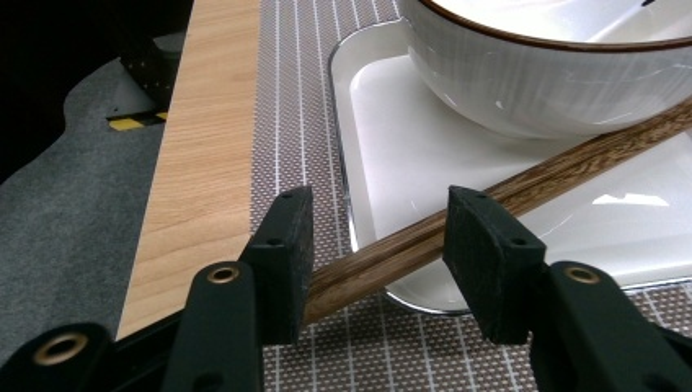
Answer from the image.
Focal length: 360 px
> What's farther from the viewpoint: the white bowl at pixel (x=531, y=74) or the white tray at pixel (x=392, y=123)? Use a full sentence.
Of the white bowl at pixel (x=531, y=74) and the white tray at pixel (x=392, y=123), the one farther from the camera is the white tray.
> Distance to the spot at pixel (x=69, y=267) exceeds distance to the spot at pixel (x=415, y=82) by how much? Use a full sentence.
The depth offset of the spot at pixel (x=69, y=267) relative to the spot at pixel (x=415, y=82) is 73.8 cm.
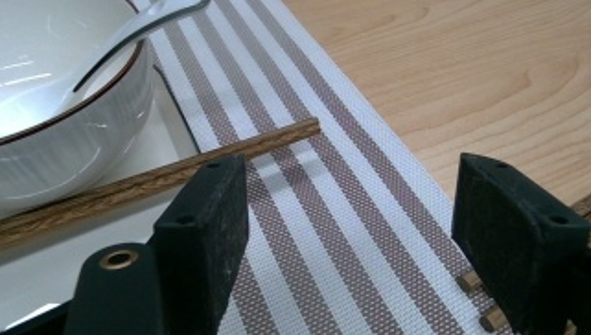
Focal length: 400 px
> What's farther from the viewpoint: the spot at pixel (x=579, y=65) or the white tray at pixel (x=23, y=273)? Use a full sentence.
Of the spot at pixel (x=579, y=65) and the white tray at pixel (x=23, y=273), the one farther from the camera is the spot at pixel (x=579, y=65).
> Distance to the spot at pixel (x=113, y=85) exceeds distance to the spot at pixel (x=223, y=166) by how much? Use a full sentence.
The depth offset of the spot at pixel (x=113, y=85) relative to the spot at pixel (x=223, y=166) is 5.1 cm.
